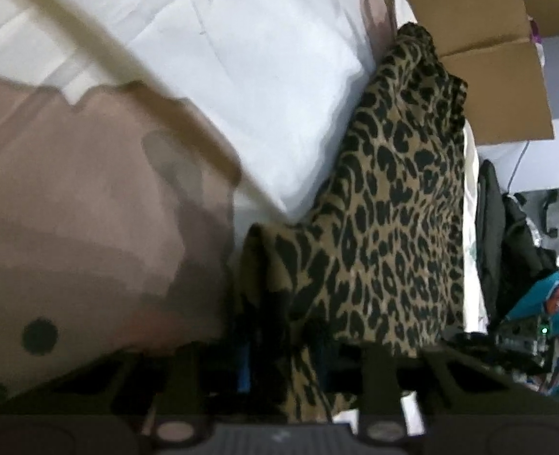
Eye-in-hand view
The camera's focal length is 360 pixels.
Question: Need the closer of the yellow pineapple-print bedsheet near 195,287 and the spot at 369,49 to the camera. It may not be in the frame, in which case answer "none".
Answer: none

Question: What's the 3D distance the spot at 446,299 to the spot at 388,244? Give it in centimeters.
Answer: 16.2 cm.

Question: Who's farther from the camera here, the spot at 495,128 or the spot at 185,294?
Answer: The spot at 495,128.

Question: Out of the cardboard box and the spot at 127,250, which is closer in? It may not be in the frame, in which case answer "none".
Answer: The spot at 127,250.

Question: What's the camera depth reading for the leopard-print garment near 396,249? Give it in centimeters. It may not be in the frame, in which case answer "none".
Answer: 25.5 cm.

